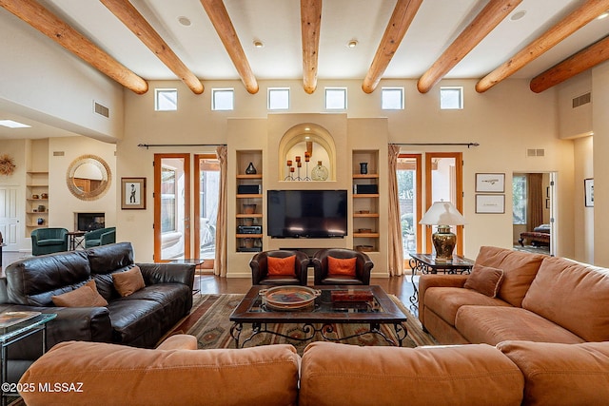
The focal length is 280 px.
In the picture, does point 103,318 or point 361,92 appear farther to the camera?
point 361,92

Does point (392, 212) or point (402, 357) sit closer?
point (402, 357)

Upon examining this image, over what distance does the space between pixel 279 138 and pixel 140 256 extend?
149 inches

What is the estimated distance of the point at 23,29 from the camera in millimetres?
3740

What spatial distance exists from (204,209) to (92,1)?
12.2ft

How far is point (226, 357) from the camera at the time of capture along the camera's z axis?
0.87 metres

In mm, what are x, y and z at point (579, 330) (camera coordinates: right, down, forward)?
(1860, 861, 1906)

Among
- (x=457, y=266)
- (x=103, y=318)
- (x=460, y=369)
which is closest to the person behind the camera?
(x=460, y=369)

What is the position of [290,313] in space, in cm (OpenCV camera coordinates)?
(-12, 96, 244)

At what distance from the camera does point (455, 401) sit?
0.79 m

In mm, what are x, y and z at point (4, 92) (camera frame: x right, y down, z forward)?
(-3727, -1370, 3504)

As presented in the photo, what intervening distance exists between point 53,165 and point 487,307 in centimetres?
1025

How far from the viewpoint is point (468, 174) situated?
226 inches

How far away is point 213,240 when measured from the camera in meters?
6.07

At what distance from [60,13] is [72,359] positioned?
4781 mm

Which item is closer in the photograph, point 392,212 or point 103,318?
point 103,318

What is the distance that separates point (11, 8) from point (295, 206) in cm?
435

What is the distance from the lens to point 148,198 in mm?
5871

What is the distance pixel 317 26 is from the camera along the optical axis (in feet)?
11.3

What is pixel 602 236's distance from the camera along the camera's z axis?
4.74m

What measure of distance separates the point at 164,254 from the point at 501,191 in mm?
7094

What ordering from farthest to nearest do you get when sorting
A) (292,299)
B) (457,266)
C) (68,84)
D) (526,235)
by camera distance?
1. (526,235)
2. (68,84)
3. (457,266)
4. (292,299)

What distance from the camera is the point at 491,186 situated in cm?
573
